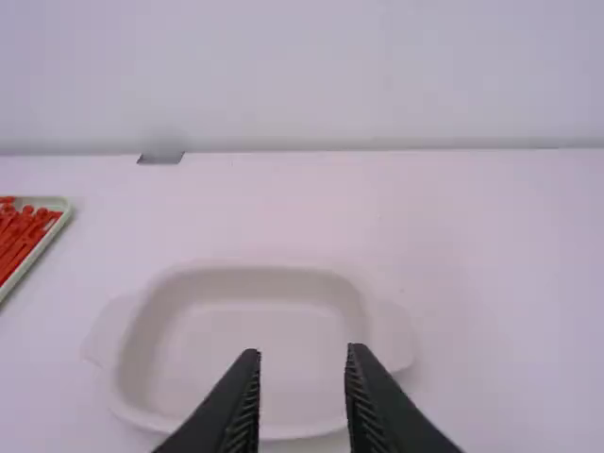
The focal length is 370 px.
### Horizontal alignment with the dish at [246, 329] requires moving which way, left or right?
left

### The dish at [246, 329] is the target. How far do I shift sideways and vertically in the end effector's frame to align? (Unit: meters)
0.050 meters to the left, 0.144 meters down

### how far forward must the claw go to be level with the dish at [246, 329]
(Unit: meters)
0.180 meters

